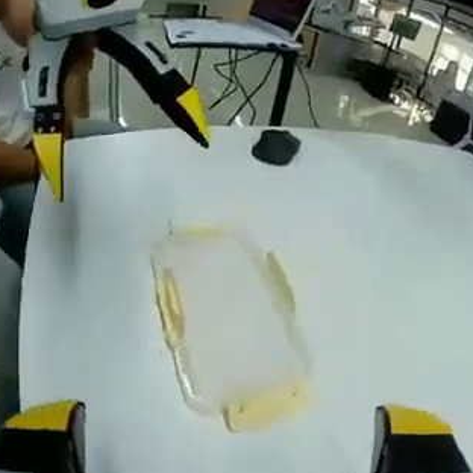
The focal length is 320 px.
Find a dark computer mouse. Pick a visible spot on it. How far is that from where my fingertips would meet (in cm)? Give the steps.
Where the fingertips would meet: pixel (250, 381), depth ≈ 12.8 cm
Dark computer mouse: pixel (278, 146), depth ≈ 45.7 cm
Ahead = object depth − fingertip depth = 45.7 − 12.8 = 32.9 cm
Right of the fingertips ≈ 6.9 cm
Down from the fingertips ≈ -21.3 cm
Straight-line distance = √(ahead² + right² + down²) = √(32.9² + 6.9² + (-21.3)²) = 39.8 cm
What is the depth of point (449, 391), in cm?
23.5
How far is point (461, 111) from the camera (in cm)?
277.4
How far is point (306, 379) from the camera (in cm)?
23.8
